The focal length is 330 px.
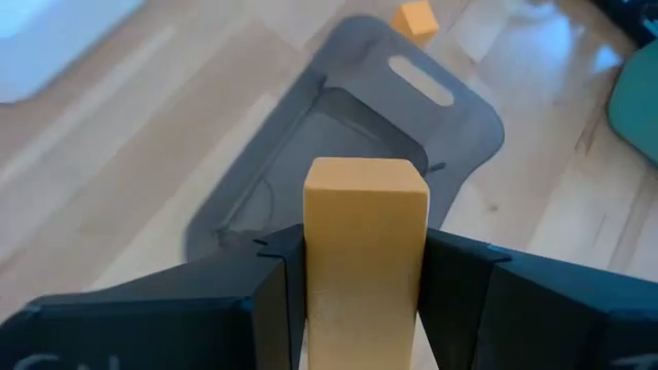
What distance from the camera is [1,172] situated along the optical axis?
218 mm

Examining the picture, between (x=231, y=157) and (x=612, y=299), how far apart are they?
25.0 centimetres

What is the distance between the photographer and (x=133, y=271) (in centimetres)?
22.9

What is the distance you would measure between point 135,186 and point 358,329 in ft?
0.703

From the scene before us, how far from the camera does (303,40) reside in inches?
11.67

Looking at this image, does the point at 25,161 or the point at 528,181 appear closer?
the point at 25,161

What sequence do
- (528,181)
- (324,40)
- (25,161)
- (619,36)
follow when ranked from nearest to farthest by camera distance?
(25,161)
(324,40)
(528,181)
(619,36)

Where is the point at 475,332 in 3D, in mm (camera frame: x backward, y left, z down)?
(-65, -28, 28)

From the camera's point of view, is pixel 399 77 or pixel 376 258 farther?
pixel 399 77

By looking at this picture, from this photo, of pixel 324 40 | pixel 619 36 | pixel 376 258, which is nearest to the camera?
pixel 376 258

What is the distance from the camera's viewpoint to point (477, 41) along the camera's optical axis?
0.351m

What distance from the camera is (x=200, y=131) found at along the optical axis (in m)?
0.258

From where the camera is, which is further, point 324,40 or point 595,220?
point 595,220

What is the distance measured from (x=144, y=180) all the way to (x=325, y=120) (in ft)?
0.488

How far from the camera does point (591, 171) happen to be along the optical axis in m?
0.363

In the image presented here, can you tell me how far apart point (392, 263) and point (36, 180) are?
0.843ft

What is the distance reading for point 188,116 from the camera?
0.258 meters

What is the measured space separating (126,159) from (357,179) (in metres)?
0.219

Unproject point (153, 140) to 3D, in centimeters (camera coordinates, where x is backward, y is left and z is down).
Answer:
(-24.8, 13.3, -3.6)

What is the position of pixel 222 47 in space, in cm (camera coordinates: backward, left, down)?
(-27.5, 9.1, -11.6)

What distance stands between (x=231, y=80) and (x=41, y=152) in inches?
5.57

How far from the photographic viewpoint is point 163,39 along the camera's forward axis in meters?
0.263

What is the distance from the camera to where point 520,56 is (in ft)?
1.195
